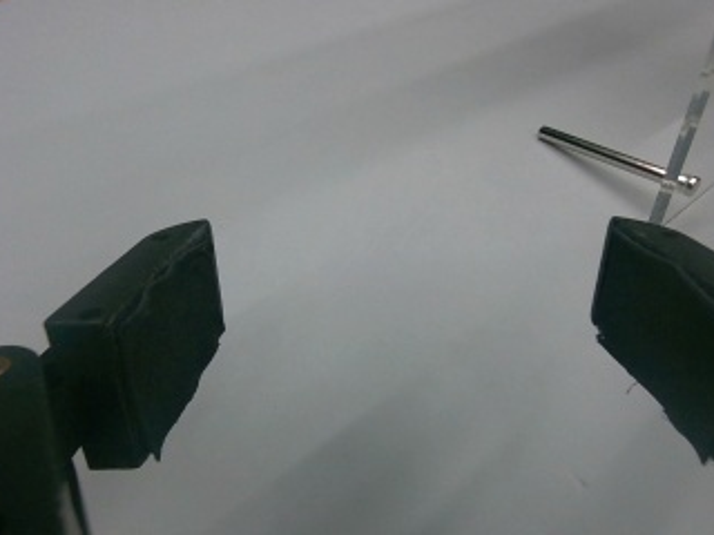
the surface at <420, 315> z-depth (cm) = 15.5
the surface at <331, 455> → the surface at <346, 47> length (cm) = 23.6
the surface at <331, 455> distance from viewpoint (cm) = 12.4
